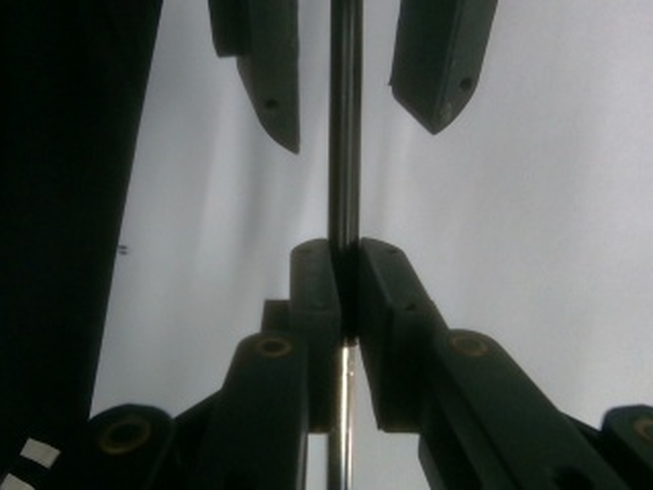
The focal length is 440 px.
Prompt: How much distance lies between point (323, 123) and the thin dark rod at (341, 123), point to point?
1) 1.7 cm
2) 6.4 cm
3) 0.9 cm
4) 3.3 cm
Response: 2

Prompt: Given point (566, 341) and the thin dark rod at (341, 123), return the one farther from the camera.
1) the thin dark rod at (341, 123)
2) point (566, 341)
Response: 2

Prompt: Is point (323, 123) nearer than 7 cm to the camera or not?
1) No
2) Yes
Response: 1

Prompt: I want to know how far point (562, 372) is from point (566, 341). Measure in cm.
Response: 1.2 cm.

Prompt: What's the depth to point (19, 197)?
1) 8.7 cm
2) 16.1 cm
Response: 2

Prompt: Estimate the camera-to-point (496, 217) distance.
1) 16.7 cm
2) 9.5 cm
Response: 1

